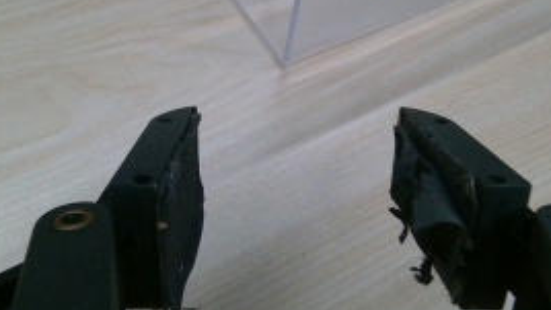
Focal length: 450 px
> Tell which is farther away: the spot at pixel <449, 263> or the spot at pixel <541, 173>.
spot at pixel <541, 173>
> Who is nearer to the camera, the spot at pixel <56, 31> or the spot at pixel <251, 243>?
spot at pixel <251, 243>
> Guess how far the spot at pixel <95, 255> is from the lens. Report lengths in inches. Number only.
2.4
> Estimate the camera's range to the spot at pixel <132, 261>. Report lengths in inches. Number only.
2.9
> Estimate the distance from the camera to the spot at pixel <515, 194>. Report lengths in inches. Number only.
2.9
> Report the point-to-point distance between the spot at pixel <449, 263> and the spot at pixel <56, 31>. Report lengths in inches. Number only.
6.7
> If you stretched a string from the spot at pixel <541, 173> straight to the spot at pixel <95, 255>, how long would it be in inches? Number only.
6.6
